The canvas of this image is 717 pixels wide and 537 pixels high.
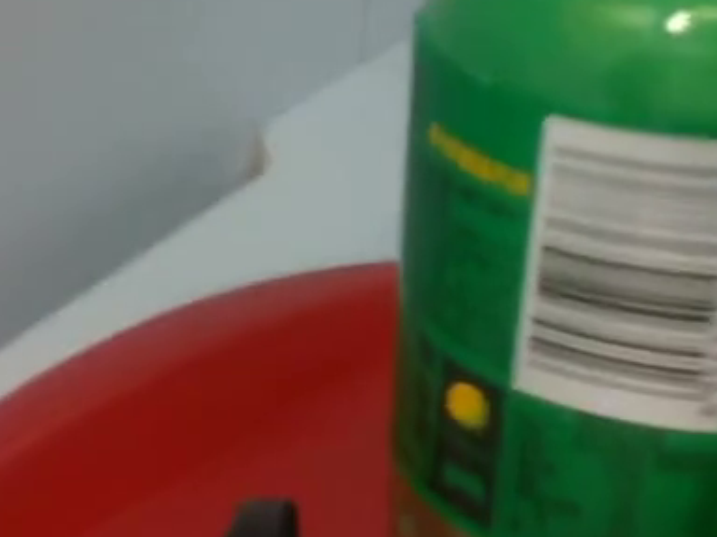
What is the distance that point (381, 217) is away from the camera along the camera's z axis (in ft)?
1.464

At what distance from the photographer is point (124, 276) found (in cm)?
39.8

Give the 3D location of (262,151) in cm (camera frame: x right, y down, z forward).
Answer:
(-4.4, -5.3, 51.7)

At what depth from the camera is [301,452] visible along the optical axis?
309 millimetres

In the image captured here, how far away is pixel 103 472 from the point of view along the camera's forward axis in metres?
0.282

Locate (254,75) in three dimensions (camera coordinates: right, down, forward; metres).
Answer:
(-0.046, -0.087, 0.511)

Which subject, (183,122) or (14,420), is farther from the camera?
(183,122)

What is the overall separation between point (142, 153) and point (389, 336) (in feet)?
0.511

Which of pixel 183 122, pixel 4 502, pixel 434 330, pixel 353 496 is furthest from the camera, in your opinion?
pixel 183 122

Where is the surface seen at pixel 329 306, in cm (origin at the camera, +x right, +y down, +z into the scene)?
(-0.8, 1.1, 33.5)

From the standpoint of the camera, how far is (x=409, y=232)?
0.511ft

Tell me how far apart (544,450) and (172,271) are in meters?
0.272

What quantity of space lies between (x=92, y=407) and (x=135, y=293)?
0.107 meters

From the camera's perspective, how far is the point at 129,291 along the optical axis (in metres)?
0.388

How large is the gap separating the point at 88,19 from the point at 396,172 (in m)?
0.150

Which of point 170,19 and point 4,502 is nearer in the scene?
point 4,502

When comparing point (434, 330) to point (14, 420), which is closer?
point (434, 330)

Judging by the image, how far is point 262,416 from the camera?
1.034ft

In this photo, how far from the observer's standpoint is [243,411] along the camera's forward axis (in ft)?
1.024

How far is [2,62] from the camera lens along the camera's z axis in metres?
0.362

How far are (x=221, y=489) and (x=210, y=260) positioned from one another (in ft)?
0.435

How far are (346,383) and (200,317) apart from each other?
4.7cm

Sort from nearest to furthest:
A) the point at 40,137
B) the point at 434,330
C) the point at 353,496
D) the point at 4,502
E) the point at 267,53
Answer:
the point at 434,330, the point at 4,502, the point at 353,496, the point at 40,137, the point at 267,53
